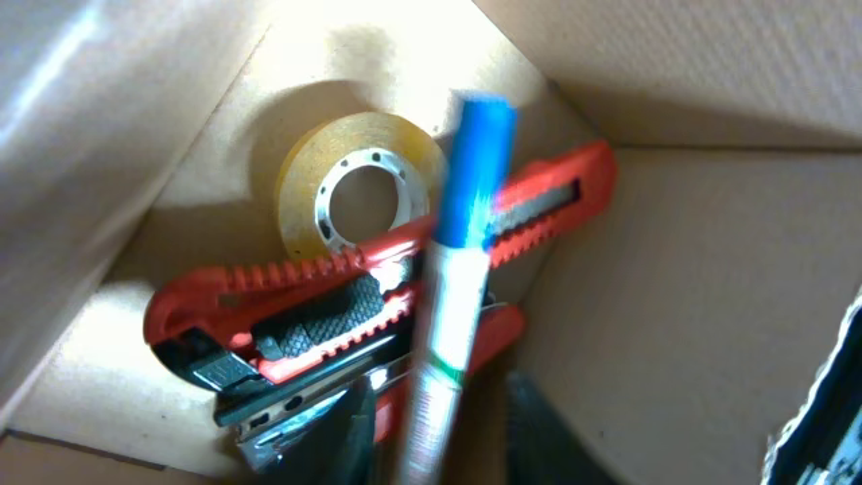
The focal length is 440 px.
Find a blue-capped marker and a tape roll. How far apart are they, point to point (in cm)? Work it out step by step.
Blue-capped marker: pixel (455, 253), depth: about 11.6 cm
Tape roll: pixel (364, 140), depth: about 12.7 cm
Offset in the image plane: about 4.2 cm
Depth offset = 12.7 - 11.6 = 1.1 cm
Straight-line distance = sqrt(offset in the image plane^2 + depth offset^2) = sqrt(4.2^2 + 1.1^2) = 4.3 cm
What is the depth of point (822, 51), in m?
0.093
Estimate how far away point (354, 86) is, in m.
0.137
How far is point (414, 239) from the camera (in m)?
0.124
